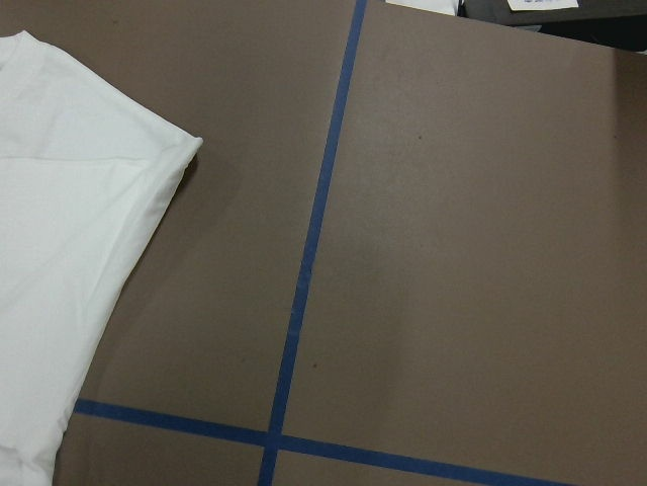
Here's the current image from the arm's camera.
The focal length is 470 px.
Question: Compute the depth of the spot at 57,131 in camera coordinates. Use metres. No need to be exact.
Answer: 0.39 meters

Question: How far does the spot at 144,256 lie from the point of view of this shot? Use metres. No need to be exact.
Answer: 0.37 meters

Question: how far is the spot at 384,265 from the spot at 433,470 in real life
Use metres. No need to be exact.
Answer: 0.16 meters

